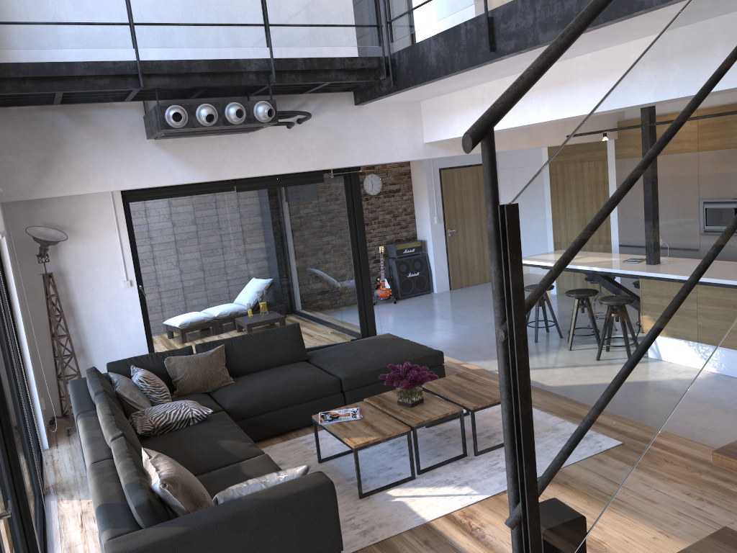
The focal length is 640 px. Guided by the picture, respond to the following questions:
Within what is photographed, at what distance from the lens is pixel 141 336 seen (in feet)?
20.5

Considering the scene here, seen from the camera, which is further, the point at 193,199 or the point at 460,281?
the point at 460,281

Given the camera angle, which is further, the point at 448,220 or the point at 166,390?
the point at 448,220

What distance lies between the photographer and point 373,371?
5335mm

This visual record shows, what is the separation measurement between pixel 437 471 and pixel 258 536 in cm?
164

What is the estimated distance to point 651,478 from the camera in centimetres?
377

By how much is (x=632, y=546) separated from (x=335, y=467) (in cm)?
196

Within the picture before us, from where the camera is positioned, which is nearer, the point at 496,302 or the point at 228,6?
the point at 496,302

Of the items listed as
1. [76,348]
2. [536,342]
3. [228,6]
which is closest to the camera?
[536,342]

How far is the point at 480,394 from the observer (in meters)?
4.46

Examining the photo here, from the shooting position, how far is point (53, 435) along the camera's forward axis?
5.62 metres

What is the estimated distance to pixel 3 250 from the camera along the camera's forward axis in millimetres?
5021

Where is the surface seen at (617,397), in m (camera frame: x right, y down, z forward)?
(0.49, 0.22, 1.27)

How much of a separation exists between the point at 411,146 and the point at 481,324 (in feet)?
9.30

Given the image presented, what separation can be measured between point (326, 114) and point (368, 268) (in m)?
1.87

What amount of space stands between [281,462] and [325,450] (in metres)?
0.34

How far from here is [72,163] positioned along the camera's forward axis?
214 inches

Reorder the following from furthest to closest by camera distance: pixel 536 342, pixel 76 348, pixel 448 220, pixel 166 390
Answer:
1. pixel 448 220
2. pixel 76 348
3. pixel 166 390
4. pixel 536 342

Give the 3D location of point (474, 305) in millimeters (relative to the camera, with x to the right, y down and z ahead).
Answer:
(1634, 297, 9822)

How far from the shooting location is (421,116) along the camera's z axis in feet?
23.0

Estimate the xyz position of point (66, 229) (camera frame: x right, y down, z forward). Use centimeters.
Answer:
(-276, -52, 583)

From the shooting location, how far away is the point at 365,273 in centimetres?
744

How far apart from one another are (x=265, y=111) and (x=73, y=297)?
2.51m
